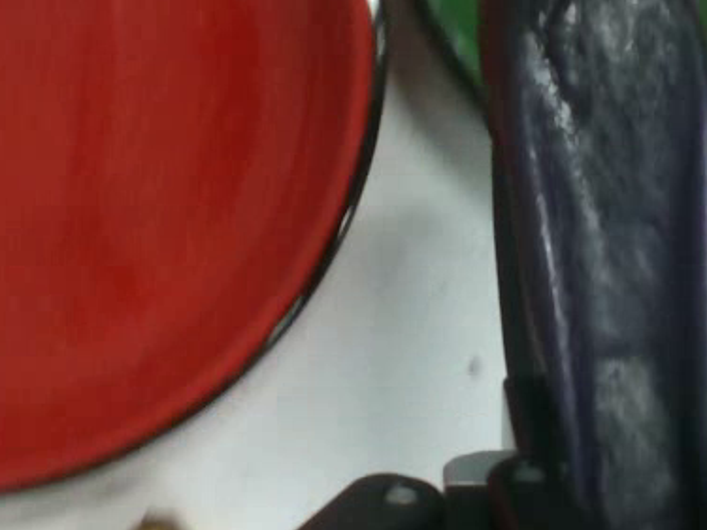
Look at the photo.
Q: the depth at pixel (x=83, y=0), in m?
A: Approximately 0.322 m.
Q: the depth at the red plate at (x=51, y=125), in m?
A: Approximately 0.323 m.
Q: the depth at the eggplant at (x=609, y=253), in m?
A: Approximately 0.153 m.
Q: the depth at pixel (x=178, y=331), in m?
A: Approximately 0.313 m.
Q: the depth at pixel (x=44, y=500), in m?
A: Approximately 0.321 m.
